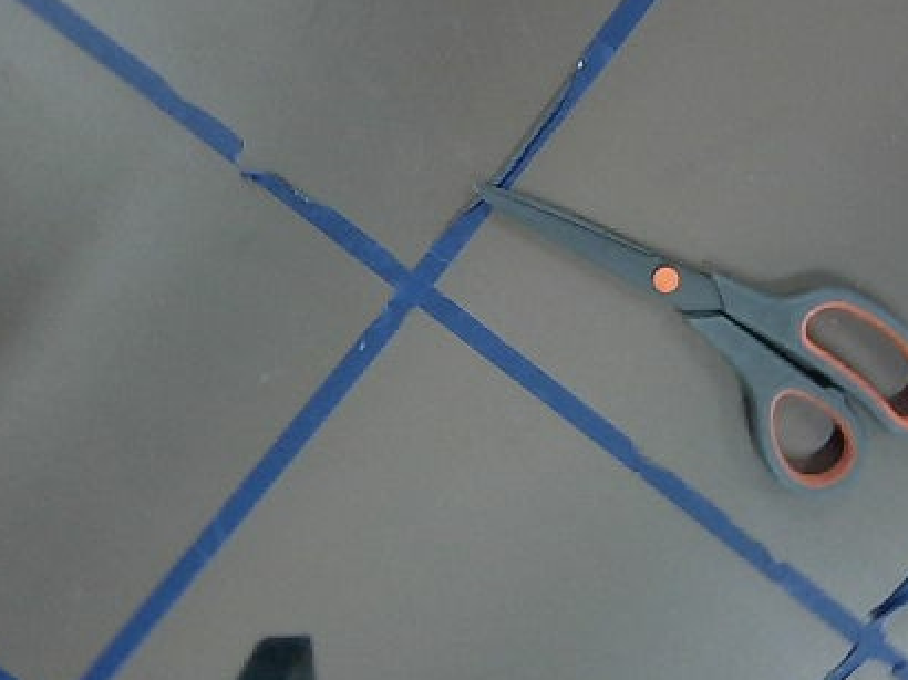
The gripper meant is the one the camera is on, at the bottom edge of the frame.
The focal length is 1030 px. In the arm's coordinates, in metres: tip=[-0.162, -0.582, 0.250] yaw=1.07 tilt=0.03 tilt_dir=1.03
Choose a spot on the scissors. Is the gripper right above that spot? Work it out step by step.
Scissors: pixel (822, 353)
Where the gripper would land: (561, 360)
Gap right in the image ≈ 0.101 m
Gap up in the image ≈ 0.002 m
Image right, in the arm's axes = (cos(yaw), sin(yaw)) = (cos(1.07), sin(1.07)) = (0.480, 0.877)
Image up, in the arm's axes = (-sin(yaw), cos(yaw)) = (-0.877, 0.480)
Move = gap right × image right + gap up × image up = 0.101 × (0.480, 0.877) + 0.002 × (-0.877, 0.480) = (0.047, 0.090) m
Target = tip + move = (-0.162, -0.582) + (0.047, 0.090) = (-0.115, -0.492) m
Distance to move = √(0.047² + 0.090²) = 0.102 m
Lined up (within 0.02 m)? 0.102 ≥ 0.02, so no
